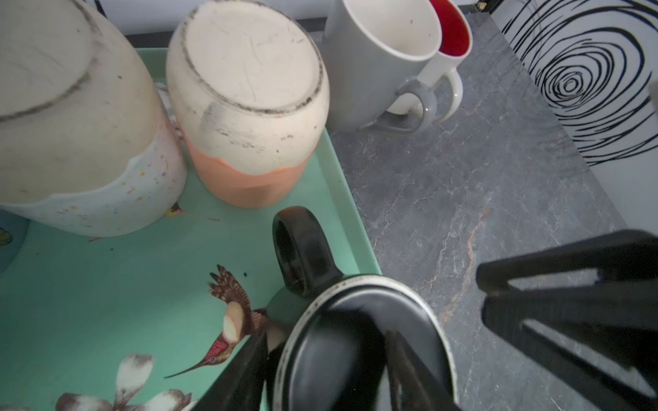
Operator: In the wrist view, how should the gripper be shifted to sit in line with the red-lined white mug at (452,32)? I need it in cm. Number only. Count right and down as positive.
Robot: (12.9, -13.2)
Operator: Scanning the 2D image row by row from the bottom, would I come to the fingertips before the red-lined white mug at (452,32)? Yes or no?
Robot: yes
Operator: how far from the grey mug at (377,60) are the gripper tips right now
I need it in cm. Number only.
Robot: 15.4
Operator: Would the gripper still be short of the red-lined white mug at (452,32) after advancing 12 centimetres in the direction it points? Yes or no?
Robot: yes
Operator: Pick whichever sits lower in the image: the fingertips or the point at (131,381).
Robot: the point at (131,381)
